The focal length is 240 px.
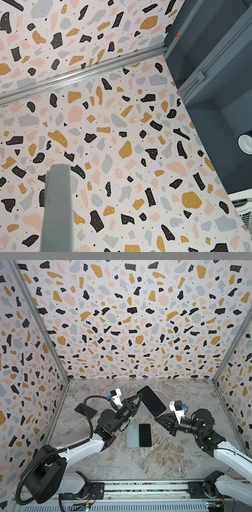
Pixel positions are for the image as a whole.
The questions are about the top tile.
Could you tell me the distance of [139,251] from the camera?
2.474 feet

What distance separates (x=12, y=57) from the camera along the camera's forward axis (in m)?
0.63

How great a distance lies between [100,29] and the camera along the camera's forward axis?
29.03 inches

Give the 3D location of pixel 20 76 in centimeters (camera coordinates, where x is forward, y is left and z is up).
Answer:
(72.0, 33.5, 14.9)

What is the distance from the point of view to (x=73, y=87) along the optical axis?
856mm

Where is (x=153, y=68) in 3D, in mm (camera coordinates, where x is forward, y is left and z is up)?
(982, -91, 198)

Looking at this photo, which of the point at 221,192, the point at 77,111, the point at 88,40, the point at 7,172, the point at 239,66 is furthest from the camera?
the point at 239,66

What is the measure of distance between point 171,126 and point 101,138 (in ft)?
0.85

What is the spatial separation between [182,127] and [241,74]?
2.44 meters

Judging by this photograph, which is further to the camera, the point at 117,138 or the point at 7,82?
the point at 117,138

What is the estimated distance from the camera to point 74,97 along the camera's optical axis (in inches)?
33.34

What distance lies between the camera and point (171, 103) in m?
0.97

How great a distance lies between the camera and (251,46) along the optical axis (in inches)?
103.30

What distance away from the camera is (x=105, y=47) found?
2.725 ft

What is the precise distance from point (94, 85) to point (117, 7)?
266 mm

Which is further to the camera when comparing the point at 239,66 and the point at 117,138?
the point at 239,66

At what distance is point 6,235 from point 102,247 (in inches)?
11.24
